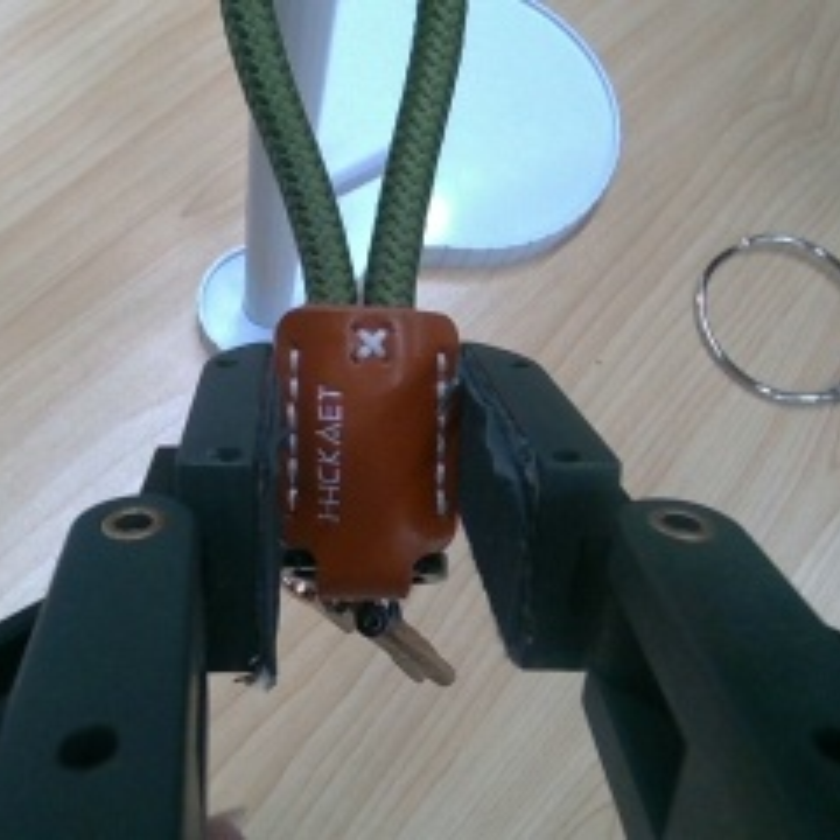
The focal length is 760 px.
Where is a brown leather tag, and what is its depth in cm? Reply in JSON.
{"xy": [365, 358], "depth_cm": 10.0}
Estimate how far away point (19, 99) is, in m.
0.351
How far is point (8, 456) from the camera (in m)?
0.296
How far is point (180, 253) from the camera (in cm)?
33.4
